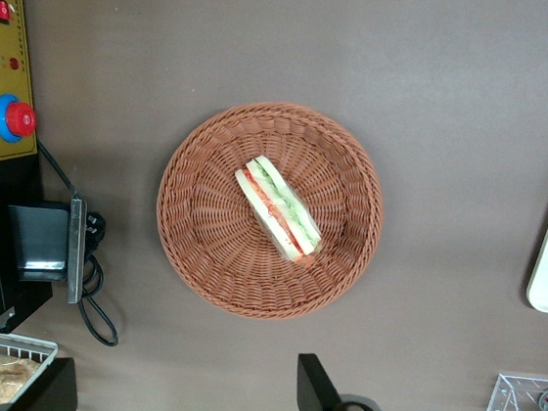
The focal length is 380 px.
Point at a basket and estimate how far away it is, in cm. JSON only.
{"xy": [201, 239], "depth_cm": 56.0}
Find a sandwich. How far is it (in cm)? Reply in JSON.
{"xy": [276, 209], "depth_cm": 44.2}
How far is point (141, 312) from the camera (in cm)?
62.5
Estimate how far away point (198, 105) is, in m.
0.516
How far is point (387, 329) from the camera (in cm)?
59.4
